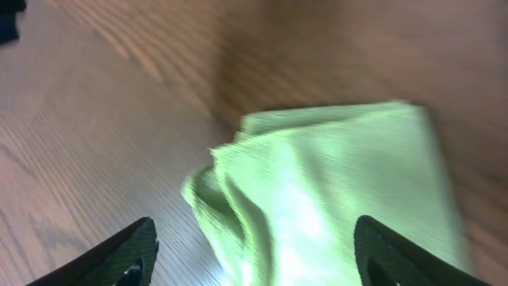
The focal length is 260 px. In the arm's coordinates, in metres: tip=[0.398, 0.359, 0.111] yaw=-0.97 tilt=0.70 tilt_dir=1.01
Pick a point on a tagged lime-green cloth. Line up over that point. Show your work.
Tagged lime-green cloth: at (281, 183)
Spot straight below the gripper: (291, 218)
Gap right in the picture ≈ -0.005 m
Gap up in the picture ≈ 0.023 m
Picture right, in the arm's axes = (cos(yaw), sin(yaw)) = (cos(-0.97), sin(-0.97)) = (0.565, -0.825)
Picture up, in the arm's axes = (-sin(yaw), cos(yaw)) = (0.825, 0.565)
Move = gap right × picture right + gap up × picture up = -0.005 × (0.565, -0.825) + 0.023 × (0.825, 0.565) = (0.016, 0.017) m
Target = tip + move = (0.398, 0.359) + (0.016, 0.017) = (0.414, 0.376) m
Length of the move = √(0.016² + 0.017²) = 0.023 m
Lined up to begin with (within 0.02 m)? 0.023 ≥ 0.02, so no
